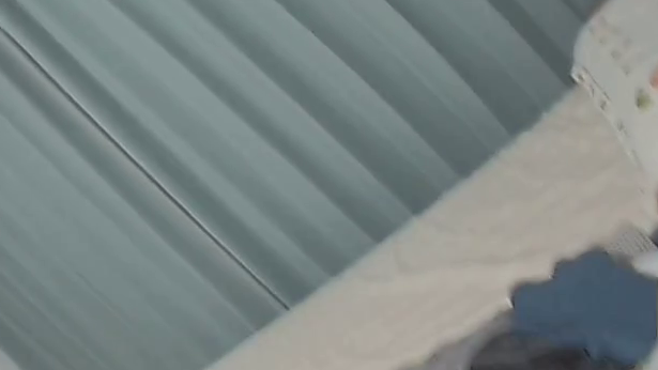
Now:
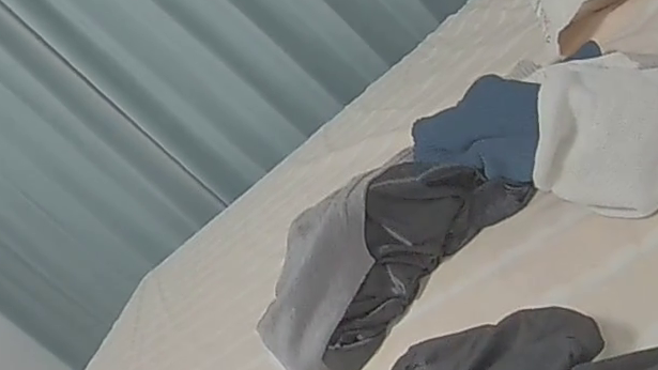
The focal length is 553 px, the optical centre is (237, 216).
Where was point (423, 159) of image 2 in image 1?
[523, 330]
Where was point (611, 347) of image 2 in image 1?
out of view
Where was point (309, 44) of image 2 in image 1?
[376, 149]
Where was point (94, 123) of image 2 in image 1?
[155, 217]
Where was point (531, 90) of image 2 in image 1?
[648, 284]
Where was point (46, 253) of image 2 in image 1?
[99, 340]
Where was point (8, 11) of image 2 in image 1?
[73, 102]
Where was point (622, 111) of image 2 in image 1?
out of view
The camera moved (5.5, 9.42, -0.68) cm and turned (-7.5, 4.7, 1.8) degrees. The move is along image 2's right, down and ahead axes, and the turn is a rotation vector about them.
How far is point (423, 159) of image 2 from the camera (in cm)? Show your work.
In image 1: (523, 330)
Lens distortion: too large to triangulate
Depth by eye ≈ 55.1 cm
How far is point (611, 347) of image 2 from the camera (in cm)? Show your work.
In image 1: out of view, so can't triangulate
Depth by eye ≈ 30.2 cm
